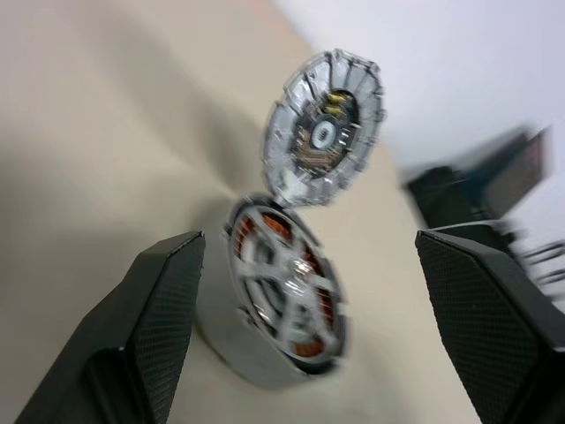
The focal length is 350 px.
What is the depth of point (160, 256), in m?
0.076
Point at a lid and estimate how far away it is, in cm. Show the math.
Position in the image: (320, 132)
Edges: (292, 206), (352, 54)
Apparent size = √((352 - 292)² + (206 - 54)²) = 163 px
True size ≈ 8.7 cm
Distance from the camera = focal length × true size / apparent size = 350 × 8.7 / 163 = 18.7 cm
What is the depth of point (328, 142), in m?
0.205
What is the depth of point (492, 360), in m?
0.068
